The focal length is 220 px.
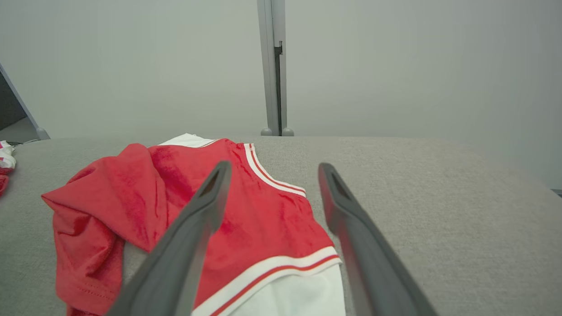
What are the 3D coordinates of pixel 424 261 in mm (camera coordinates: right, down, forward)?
(132, 95, 202)

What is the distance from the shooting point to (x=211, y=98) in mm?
685

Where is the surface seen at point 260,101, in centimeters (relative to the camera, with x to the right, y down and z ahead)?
(-6.2, -17.3, 67.3)

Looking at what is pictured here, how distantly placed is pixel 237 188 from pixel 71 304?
169 millimetres

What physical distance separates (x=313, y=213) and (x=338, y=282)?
78 millimetres

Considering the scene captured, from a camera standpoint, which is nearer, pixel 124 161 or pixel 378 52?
pixel 124 161

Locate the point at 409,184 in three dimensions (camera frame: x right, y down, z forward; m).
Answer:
(0.167, 0.035, 0.289)

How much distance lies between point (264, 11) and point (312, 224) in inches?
21.45

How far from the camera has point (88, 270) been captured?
0.17 m

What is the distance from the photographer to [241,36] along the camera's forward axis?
0.58 m

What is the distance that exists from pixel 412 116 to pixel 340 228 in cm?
67.9

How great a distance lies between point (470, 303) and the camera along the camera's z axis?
172 millimetres

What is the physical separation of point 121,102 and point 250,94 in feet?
1.52

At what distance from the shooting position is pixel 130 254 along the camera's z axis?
21.3cm

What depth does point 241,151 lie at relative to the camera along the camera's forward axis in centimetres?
35.4

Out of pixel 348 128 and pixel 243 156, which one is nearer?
pixel 243 156

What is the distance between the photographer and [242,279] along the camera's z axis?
0.17 m

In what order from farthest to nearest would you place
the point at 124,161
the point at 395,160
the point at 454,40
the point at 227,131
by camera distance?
1. the point at 227,131
2. the point at 454,40
3. the point at 395,160
4. the point at 124,161

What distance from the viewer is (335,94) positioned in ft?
2.08

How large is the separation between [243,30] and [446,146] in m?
0.53

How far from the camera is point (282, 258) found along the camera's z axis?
190 millimetres

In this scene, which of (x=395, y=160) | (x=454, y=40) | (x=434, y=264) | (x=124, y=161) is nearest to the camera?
(x=434, y=264)

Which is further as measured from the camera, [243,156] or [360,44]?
[360,44]
